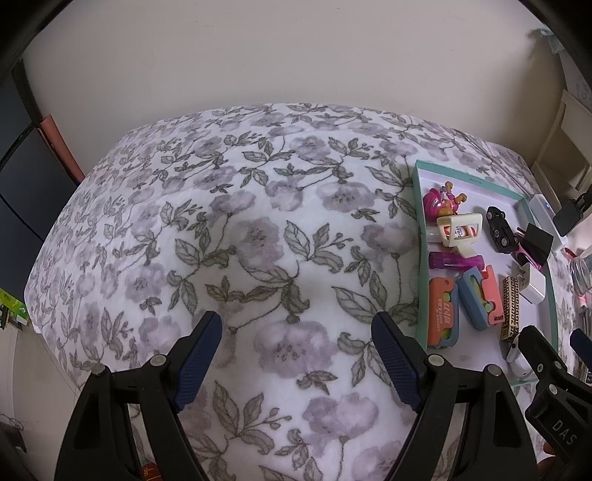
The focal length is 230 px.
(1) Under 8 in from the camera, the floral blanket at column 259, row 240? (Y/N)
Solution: N.
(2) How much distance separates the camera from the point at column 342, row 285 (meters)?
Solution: Approximately 0.226 m.
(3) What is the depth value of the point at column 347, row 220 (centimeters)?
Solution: Approximately 26.6 cm.
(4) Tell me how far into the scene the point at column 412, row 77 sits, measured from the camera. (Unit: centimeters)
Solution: Approximately 33.2 cm.
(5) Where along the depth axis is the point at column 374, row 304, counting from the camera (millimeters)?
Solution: Approximately 212 mm.
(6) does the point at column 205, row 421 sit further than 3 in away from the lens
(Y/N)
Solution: Y.
